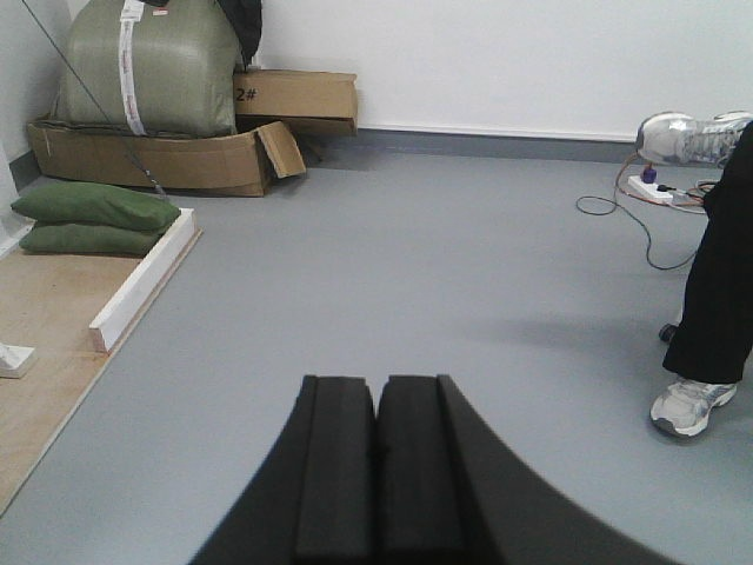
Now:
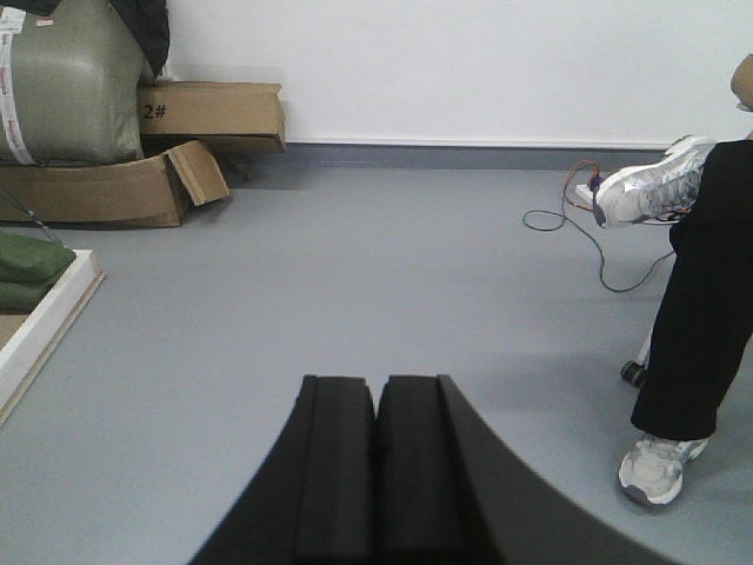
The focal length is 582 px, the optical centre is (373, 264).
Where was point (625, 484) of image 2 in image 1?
[655, 417]
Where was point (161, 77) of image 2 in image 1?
[251, 65]
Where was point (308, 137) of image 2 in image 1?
[378, 123]
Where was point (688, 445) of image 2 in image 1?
[715, 388]
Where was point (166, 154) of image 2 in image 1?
[256, 131]
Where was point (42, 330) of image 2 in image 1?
[155, 269]
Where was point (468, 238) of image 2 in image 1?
[523, 217]
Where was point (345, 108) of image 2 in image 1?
[413, 98]
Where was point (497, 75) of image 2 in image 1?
[557, 70]
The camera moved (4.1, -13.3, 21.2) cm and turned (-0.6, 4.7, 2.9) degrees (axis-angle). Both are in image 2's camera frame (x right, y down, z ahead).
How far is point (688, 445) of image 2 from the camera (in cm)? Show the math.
Same point in image 1: (715, 388)
Lens distortion: small
Corrected for the turn = (715, 388) rotated by (0.6, -4.7, -2.9) degrees = (658, 361)
Disparity in y = 361 - 445 = -84 px
Pixels from centre = 361 - 264 = 97 px
Depth = (focal length × move down - pixels from centre × move ahead) / disparity = (582 × (-13.3) - 97 × 21.2) / (-84) = (-7740.6 - 2056.4) / (-84) = -9797 / (-84) = 116.6 cm
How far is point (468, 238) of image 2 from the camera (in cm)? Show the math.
Same point in image 1: (523, 217)
Lens distortion: small
Corrected for the turn = (523, 217) rotated by (0.6, -4.7, -2.9) degrees = (471, 206)
Disparity in y = 206 - 238 = -32 px
Pixels from centre = 206 - 264 = -58 px
Depth = (focal length × move down - pixels from centre × move ahead) / disparity = (582 × (-13.3) - (-58) × 21.2) / (-32) = (-7740.6 - (-1229.6)) / (-32) = -6511 / (-32) = 203.5 cm
